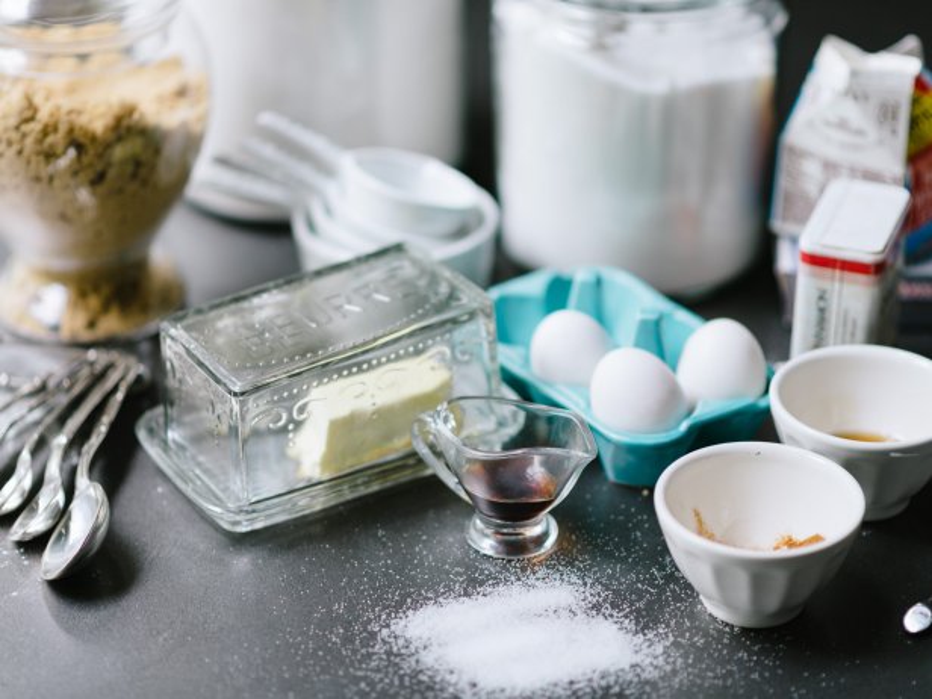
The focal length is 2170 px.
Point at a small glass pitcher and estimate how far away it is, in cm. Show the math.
Pixel: (506, 466)
Endpoints: (441, 404), (557, 530)
Span in the image = sqrt((557 - 441)**2 + (530 - 404)**2) = 171 px
Actual span ~ 7.9 cm
Depth = focal length * actual span / span in the image = 2170 * 7.9 / 171 = 100.3 cm
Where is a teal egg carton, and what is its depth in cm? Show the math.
Pixel: (625, 329)
Endpoints: (510, 280), (737, 441)
Span in the image = sqrt((737 - 510)**2 + (441 - 280)**2) = 278 px
Actual span ~ 14.2 cm
Depth = focal length * actual span / span in the image = 2170 * 14.2 / 278 = 110.8 cm
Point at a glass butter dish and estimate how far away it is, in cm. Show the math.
Pixel: (315, 385)
Endpoints: (155, 460), (487, 300)
Span in the image = sqrt((487 - 155)**2 + (460 - 300)**2) = 369 px
Actual span ~ 17.7 cm
Depth = focal length * actual span / span in the image = 2170 * 17.7 / 369 = 104.1 cm
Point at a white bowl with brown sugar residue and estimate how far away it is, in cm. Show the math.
Pixel: (757, 527)
Endpoints: (660, 522), (857, 531)
Span in the image = sqrt((857 - 660)**2 + (531 - 522)**2) = 197 px
Actual span ~ 8.6 cm
Depth = focal length * actual span / span in the image = 2170 * 8.6 / 197 = 94.7 cm
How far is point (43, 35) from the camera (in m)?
1.088
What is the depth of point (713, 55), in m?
1.136
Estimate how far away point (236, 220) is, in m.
1.308
